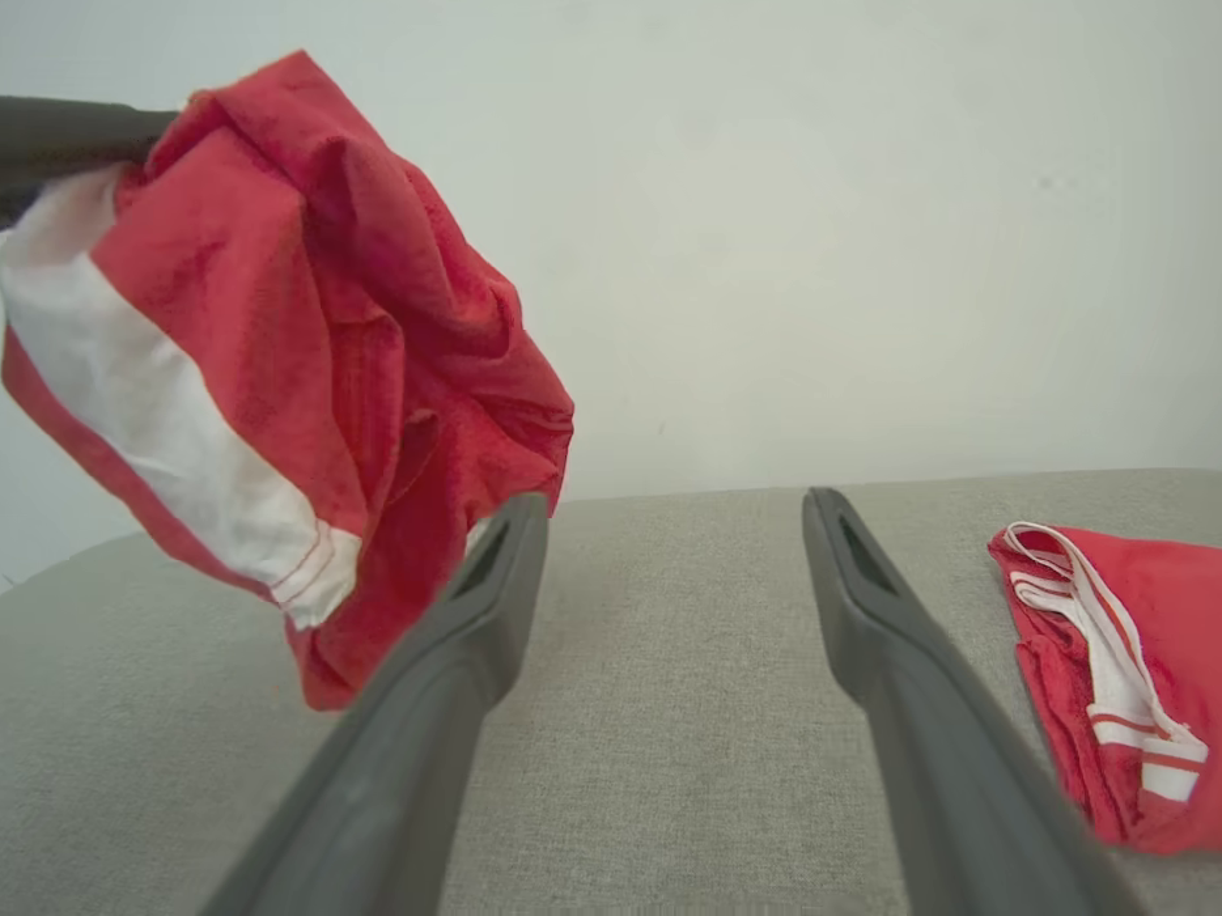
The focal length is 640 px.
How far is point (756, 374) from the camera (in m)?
0.655
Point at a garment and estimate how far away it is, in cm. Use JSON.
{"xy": [292, 355], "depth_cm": 17.9}
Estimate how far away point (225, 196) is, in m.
0.168
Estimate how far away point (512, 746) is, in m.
0.286
